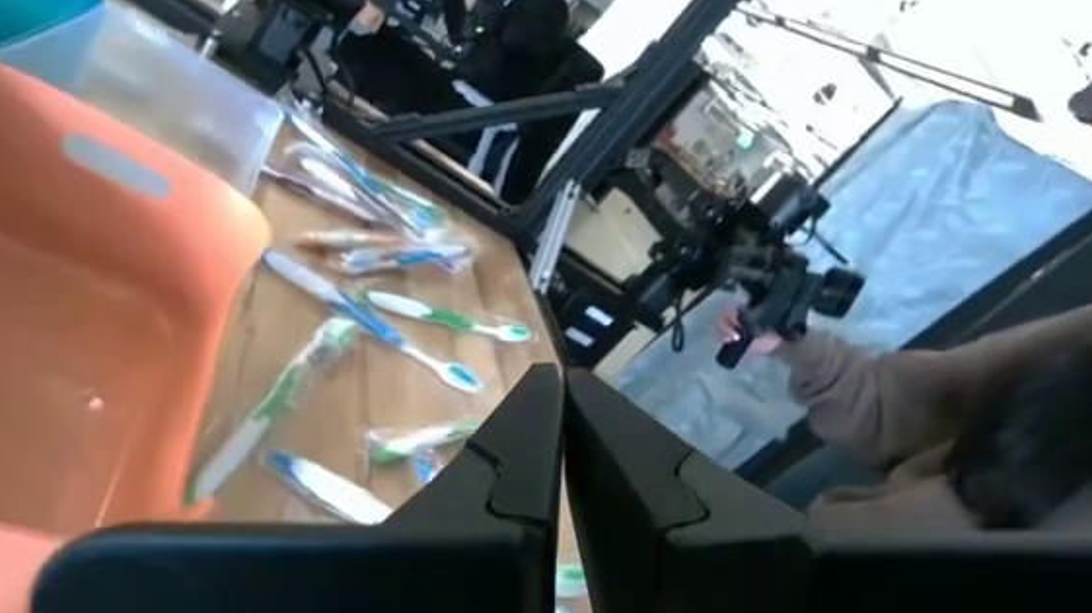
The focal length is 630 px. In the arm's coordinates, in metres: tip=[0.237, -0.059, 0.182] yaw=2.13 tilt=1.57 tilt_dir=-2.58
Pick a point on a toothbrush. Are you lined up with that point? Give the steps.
Toothbrush: pixel (289, 267)
Where the gripper would land if lowered straight down: below the picture
Offset right in the picture ≈ -0.075 m
Offset up in the picture ≈ 0.314 m
Picture right, in the arm's axes = (cos(yaw), sin(yaw)) = (cos(2.13), sin(2.13)) = (-0.531, 0.848)
Picture up, in the arm's axes = (-sin(yaw), cos(yaw)) = (-0.848, -0.531)
Move = offset right × picture right + offset up × picture up = -0.075 × (-0.531, 0.848) + 0.314 × (-0.848, -0.531) = (-0.226, -0.230) m
Goal = tip + move = (0.237, -0.059) + (-0.226, -0.230) = (0.011, -0.289) m
Length of the move = √((-0.226)² + (-0.230)²) = 0.322 m
Lined up (within 0.02 m)? 0.322 ≥ 0.02, so no
